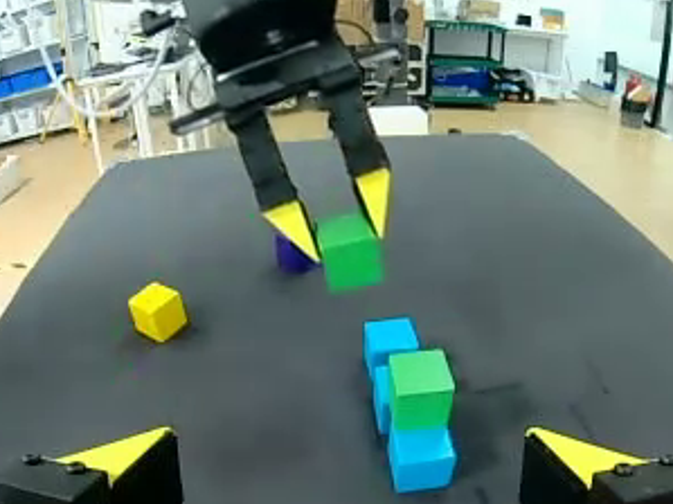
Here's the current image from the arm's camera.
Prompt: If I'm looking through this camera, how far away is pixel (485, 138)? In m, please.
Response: 0.74m

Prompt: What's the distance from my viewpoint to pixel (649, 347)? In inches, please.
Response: 12in

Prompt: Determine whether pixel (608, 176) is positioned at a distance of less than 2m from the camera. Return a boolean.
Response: False

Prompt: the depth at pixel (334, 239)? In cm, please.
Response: 25cm

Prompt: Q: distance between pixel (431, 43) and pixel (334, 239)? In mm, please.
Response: 4270mm

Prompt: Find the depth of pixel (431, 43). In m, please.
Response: 3.98m

